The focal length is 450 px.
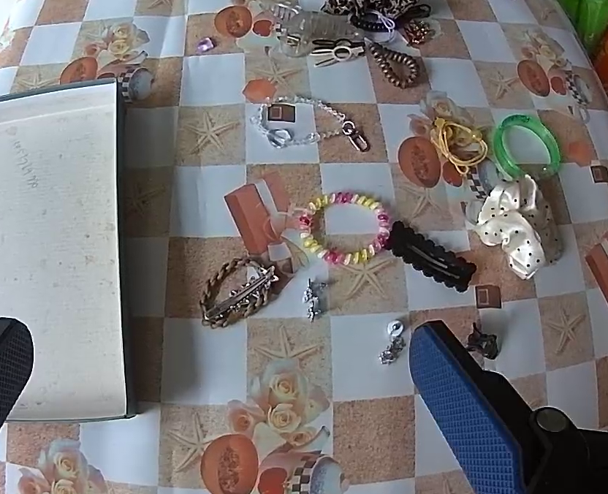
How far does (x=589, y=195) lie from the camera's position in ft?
1.33

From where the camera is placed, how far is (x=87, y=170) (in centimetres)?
36.2

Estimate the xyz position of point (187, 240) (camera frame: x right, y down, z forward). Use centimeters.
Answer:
(-9.4, -0.5, 35.7)

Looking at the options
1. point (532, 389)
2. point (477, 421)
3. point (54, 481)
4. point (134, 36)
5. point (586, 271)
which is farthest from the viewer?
point (134, 36)

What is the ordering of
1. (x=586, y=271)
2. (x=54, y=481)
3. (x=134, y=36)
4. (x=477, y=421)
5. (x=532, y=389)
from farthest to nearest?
(x=134, y=36), (x=586, y=271), (x=532, y=389), (x=54, y=481), (x=477, y=421)

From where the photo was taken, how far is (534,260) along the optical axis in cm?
33.5

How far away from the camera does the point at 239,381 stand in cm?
32.5

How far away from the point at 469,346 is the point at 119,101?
0.36m

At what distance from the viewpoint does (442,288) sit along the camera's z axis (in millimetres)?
365

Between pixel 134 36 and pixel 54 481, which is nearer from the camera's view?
pixel 54 481

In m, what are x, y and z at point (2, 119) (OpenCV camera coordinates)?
(-0.297, -0.123, 0.362)

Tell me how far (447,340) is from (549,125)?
43.1 centimetres

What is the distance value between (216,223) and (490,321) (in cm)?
24.6

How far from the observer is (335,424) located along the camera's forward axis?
32.2 centimetres

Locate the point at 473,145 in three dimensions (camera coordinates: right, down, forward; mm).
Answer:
(171, -94, 417)

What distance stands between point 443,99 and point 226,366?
1.073 ft

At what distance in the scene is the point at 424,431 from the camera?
1.067ft

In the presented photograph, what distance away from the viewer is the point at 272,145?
0.39m

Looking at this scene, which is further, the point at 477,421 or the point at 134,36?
the point at 134,36

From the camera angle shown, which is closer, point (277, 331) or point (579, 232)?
point (277, 331)

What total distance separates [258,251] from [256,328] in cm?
6.2

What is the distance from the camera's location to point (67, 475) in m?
0.28

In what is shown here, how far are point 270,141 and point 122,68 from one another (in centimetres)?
17.7
